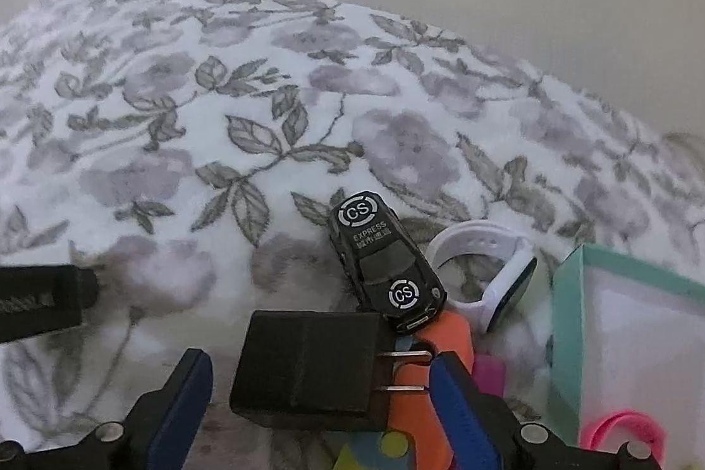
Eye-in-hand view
### For someone facing the camera, would it be right to tell them the black plug adapter is on their right compared to the white watch?
(A) yes (B) no
A

### Wiping the photo from its right edge toward its left edge, which gets reached sooner, the white watch or the black plug adapter?
(A) the black plug adapter (B) the white watch
B

